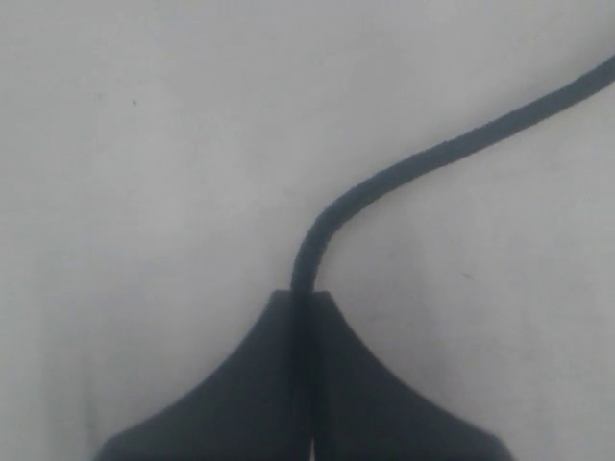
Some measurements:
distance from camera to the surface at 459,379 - 5.8 in
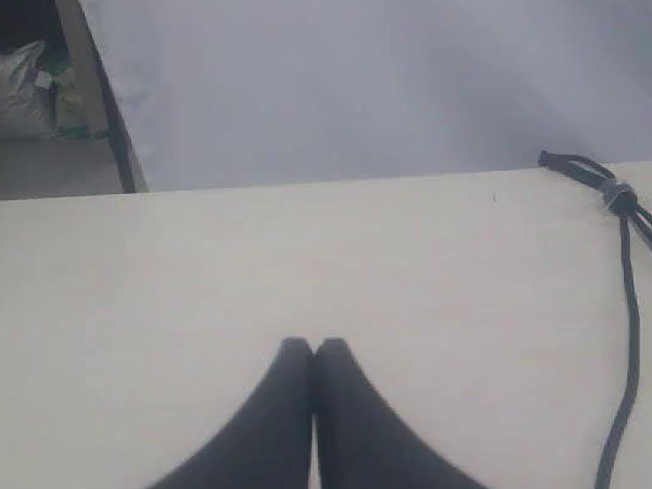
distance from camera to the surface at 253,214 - 23.9 in
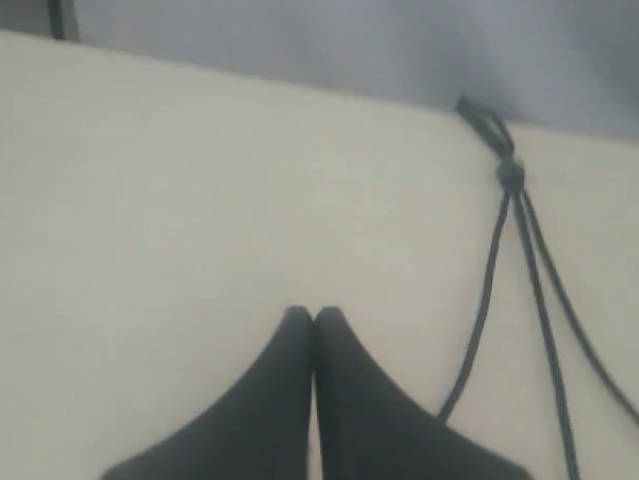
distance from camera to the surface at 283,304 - 15.3 in
